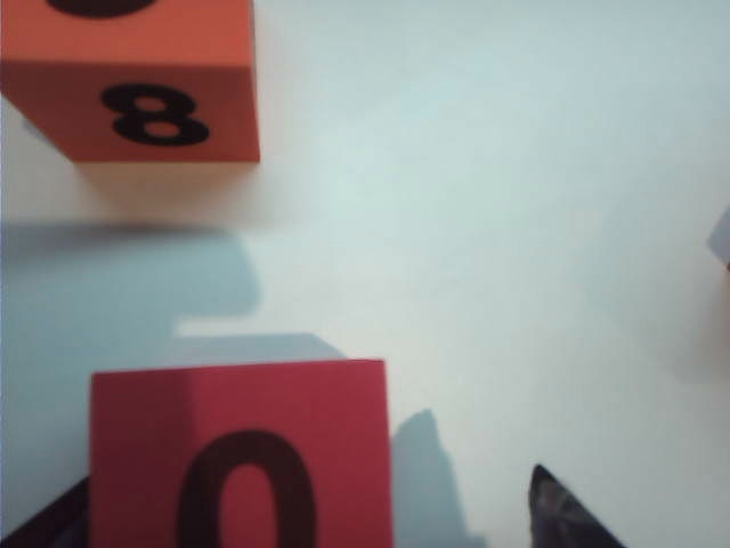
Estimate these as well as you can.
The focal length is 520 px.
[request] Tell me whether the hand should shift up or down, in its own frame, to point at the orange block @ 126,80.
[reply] up
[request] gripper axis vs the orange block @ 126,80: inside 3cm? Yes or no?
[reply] no
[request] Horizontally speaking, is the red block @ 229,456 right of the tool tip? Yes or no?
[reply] no
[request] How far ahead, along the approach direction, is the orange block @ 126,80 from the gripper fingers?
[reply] 4.4cm
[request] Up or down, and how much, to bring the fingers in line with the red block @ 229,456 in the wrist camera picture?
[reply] up 1.4cm
